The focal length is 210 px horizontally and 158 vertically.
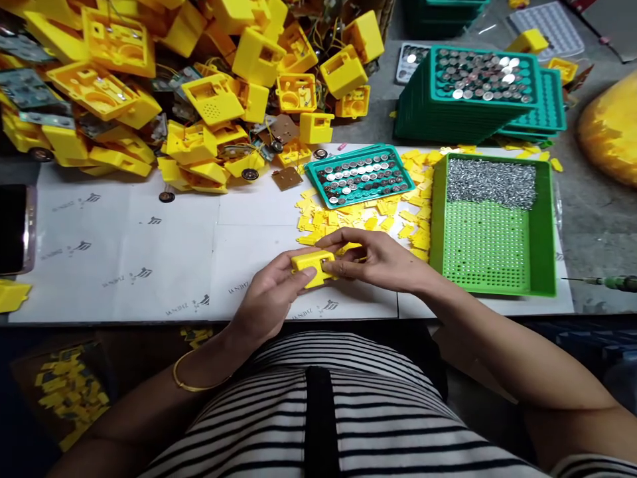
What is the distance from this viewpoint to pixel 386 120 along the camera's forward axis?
0.336 metres

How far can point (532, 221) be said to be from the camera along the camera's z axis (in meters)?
0.310

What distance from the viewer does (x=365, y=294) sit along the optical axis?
29.5 cm

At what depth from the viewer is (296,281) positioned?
0.204m

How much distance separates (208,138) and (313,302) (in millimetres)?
284

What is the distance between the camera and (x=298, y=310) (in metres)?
0.288

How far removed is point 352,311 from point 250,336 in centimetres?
14.6

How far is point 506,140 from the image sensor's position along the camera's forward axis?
34.1cm

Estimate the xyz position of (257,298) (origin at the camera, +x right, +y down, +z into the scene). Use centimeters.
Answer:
(-5.6, 7.2, 19.3)

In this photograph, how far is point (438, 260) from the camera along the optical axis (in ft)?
0.904

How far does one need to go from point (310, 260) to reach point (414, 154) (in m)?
0.267

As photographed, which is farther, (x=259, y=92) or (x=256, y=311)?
(x=259, y=92)

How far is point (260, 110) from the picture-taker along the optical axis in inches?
9.39

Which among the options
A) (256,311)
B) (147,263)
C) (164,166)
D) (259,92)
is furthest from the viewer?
(147,263)

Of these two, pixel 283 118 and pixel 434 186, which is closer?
pixel 283 118

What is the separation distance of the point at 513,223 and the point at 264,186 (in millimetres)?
365

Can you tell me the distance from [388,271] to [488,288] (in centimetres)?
20.6

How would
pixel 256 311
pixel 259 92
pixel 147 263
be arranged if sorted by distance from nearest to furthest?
pixel 256 311, pixel 259 92, pixel 147 263

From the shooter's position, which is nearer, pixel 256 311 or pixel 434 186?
pixel 256 311

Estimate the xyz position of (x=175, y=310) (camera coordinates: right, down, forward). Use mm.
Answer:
(-190, 125, 282)

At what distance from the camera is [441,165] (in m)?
0.303

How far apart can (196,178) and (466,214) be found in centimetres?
38.3

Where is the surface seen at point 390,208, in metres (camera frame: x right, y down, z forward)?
(0.105, -0.059, 0.312)
